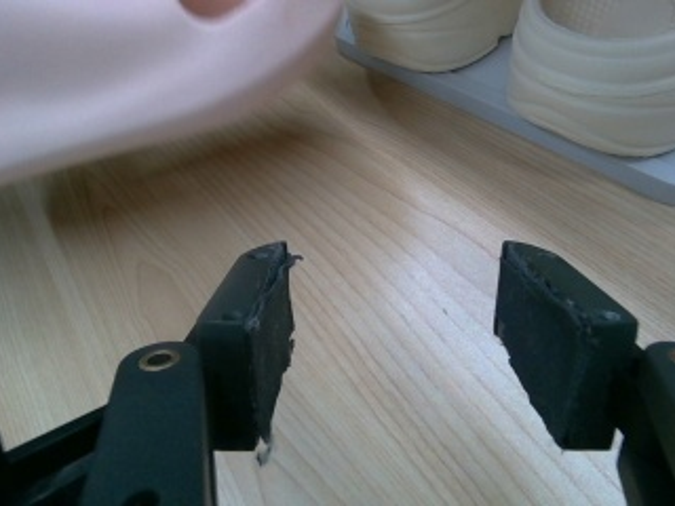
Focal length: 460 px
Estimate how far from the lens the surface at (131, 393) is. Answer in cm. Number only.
6.3
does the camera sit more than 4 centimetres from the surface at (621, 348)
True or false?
true
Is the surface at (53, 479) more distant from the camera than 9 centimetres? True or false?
false
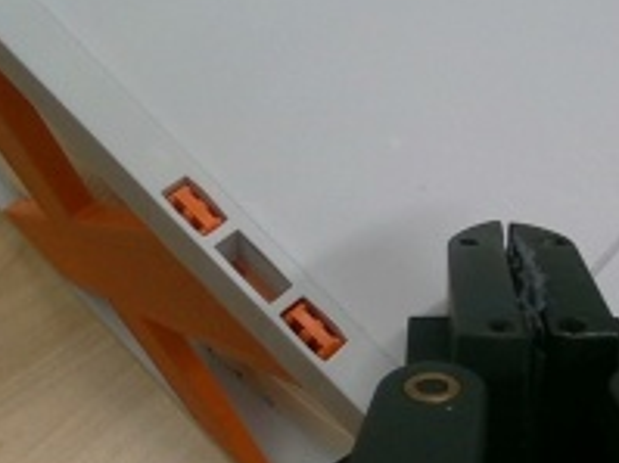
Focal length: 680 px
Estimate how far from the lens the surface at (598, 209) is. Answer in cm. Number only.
11.9
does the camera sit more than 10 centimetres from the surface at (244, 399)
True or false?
true
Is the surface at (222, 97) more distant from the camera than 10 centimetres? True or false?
true
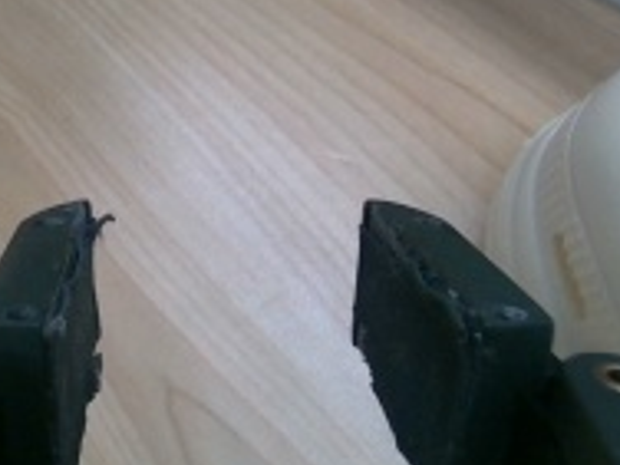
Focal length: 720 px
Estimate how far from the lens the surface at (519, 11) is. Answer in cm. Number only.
24.6
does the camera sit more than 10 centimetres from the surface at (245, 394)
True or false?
true
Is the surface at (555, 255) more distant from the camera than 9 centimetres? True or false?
true
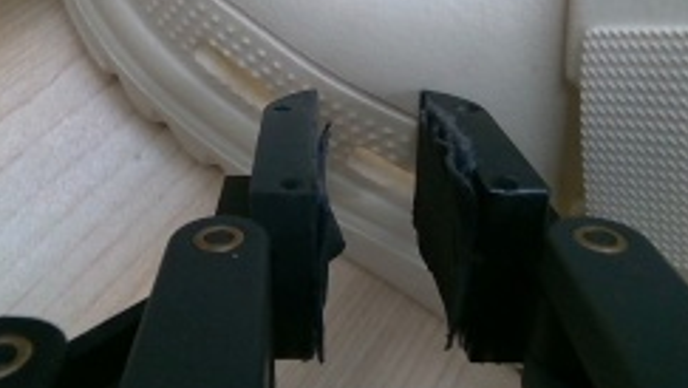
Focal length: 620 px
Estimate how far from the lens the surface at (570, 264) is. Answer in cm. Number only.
6.9
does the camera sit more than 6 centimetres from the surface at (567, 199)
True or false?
true
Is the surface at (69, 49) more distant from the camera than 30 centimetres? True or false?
false
